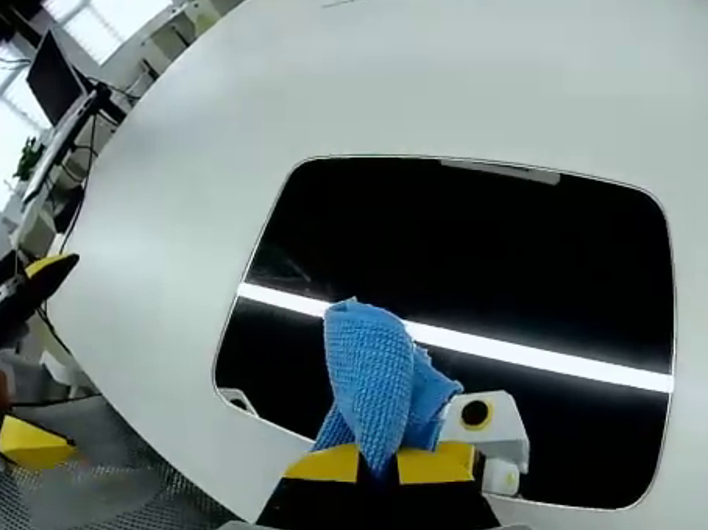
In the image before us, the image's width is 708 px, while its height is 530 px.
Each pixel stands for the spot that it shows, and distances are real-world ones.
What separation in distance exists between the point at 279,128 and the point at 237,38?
0.409 m

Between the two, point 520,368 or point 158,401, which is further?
point 158,401

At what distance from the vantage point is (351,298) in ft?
0.524

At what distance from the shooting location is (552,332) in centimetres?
11.9

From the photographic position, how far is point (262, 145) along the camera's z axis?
0.252m

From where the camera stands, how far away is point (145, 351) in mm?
206

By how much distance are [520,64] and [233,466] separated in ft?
1.118

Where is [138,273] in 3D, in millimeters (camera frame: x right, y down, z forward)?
(-194, 3, 250)

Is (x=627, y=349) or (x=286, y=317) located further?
(x=286, y=317)

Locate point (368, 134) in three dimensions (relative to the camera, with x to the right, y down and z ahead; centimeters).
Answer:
(1.0, -8.9, 21.2)

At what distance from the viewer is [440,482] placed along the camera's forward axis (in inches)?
2.80

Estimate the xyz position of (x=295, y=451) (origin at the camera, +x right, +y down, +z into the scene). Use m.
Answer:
(-0.029, 0.090, 0.140)

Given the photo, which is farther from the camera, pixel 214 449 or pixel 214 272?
pixel 214 272

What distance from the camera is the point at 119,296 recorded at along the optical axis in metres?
0.250

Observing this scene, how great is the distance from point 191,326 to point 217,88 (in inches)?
13.18

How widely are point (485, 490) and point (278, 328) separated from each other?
0.128 m

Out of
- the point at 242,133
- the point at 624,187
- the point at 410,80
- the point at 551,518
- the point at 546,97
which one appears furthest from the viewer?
the point at 242,133

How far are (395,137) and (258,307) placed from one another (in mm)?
136

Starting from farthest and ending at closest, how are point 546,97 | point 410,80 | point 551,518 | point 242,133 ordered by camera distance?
1. point 242,133
2. point 410,80
3. point 546,97
4. point 551,518

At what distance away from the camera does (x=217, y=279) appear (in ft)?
0.673

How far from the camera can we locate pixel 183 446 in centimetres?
16.2

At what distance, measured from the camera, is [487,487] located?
0.331 ft

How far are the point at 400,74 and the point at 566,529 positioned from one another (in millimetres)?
314
